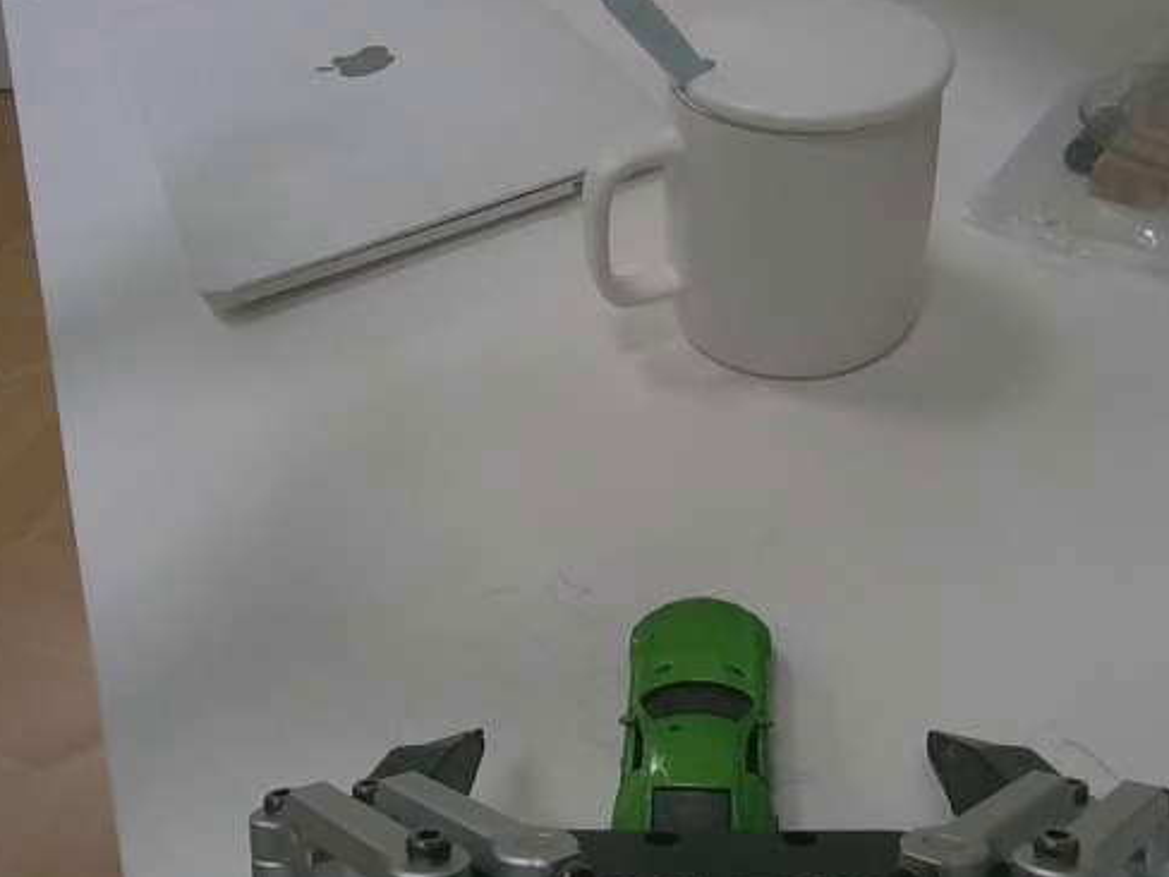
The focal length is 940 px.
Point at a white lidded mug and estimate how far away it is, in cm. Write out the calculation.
Pixel: (801, 178)
Endpoints: (619, 167), (933, 199)
Apparent span = sqrt((933 - 619)^2 + (199 - 167)^2) = 316 px
Physical span ≈ 10.0 cm
Distance = focal length * physical span / apparent span = 940 * 10.0 / 316 = 29.7 cm
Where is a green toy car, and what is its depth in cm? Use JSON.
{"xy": [698, 708], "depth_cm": 23.1}
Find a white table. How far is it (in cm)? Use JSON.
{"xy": [336, 549], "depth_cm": 29.2}
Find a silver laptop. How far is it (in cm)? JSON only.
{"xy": [362, 106], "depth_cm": 44.8}
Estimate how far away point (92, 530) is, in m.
0.304
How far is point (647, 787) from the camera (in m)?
0.213
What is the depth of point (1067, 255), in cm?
36.2
